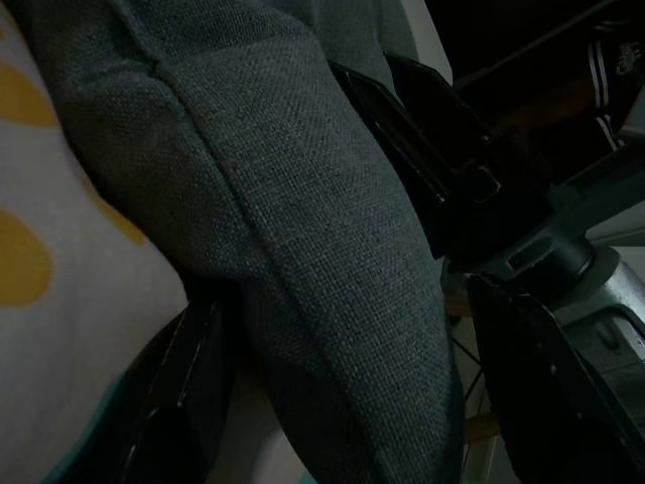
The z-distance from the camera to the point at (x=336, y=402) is 3.1 inches.
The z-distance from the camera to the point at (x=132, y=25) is 3.3 inches.
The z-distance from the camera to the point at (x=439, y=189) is 5.8 inches.
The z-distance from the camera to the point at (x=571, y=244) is 6.5 inches.
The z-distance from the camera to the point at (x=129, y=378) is 2.8 inches.
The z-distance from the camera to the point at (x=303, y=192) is 3.2 inches.
